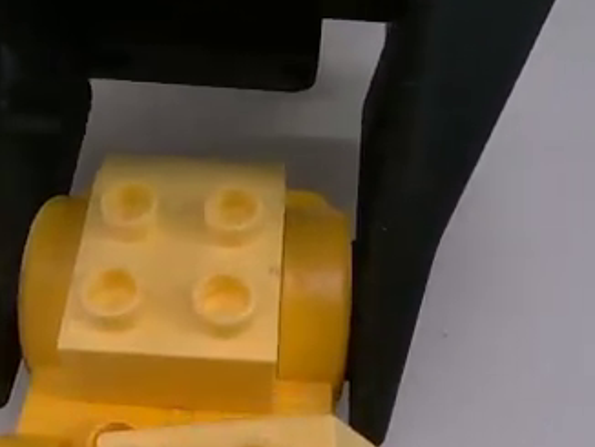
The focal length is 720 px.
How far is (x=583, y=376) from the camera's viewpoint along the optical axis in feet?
0.476

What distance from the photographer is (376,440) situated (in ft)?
0.383

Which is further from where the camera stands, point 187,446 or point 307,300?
point 307,300

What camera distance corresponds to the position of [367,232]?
0.113 meters

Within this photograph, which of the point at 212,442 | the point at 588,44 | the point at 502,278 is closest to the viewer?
the point at 212,442

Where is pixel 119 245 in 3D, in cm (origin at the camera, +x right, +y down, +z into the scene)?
(-2.8, 0.3, 10.9)

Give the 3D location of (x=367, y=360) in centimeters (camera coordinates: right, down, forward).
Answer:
(1.1, 2.2, 11.2)

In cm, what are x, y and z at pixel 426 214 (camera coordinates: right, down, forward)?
(1.9, -0.1, 10.8)

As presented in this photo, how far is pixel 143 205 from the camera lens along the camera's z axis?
11.3cm

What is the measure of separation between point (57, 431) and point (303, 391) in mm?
38

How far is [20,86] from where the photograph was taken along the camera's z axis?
0.373 ft

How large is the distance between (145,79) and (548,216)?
0.095 metres

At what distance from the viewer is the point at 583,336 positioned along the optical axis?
0.150 meters

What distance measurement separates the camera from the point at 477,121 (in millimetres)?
105

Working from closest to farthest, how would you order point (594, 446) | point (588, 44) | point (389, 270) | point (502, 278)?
point (389, 270) → point (594, 446) → point (502, 278) → point (588, 44)

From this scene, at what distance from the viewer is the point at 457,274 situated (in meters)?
0.158

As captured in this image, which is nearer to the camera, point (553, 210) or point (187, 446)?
point (187, 446)

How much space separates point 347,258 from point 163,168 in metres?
0.033

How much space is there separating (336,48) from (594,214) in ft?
0.259

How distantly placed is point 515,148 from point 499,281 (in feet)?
0.132

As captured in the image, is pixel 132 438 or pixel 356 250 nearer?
pixel 132 438

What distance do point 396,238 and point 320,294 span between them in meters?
0.015

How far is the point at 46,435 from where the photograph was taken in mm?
101
